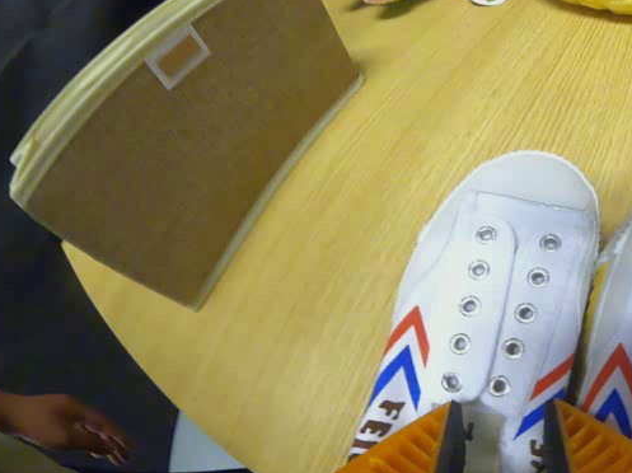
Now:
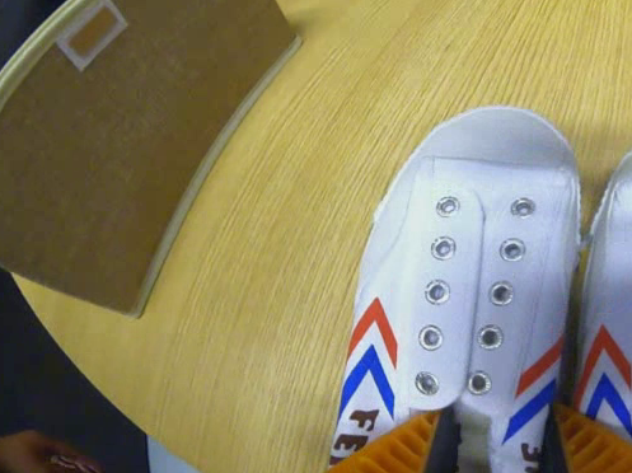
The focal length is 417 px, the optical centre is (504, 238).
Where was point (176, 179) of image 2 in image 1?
[244, 194]
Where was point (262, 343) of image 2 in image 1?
[307, 342]
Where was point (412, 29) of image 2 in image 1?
[465, 74]
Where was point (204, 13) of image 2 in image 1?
[275, 49]
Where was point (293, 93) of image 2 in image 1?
[355, 126]
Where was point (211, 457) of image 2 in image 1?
[242, 435]
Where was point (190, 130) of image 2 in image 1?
[260, 152]
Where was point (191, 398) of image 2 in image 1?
[233, 385]
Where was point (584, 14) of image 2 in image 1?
[621, 62]
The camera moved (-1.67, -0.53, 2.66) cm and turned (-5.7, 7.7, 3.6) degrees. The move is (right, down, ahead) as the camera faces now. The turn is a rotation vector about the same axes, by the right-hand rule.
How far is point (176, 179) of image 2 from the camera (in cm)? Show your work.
In image 1: (244, 194)
Lens distortion: too large to triangulate
Depth ≈ 20.0 cm
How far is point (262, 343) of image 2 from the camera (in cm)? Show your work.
In image 1: (307, 342)
Lens distortion: too large to triangulate
Depth ≈ 18.4 cm
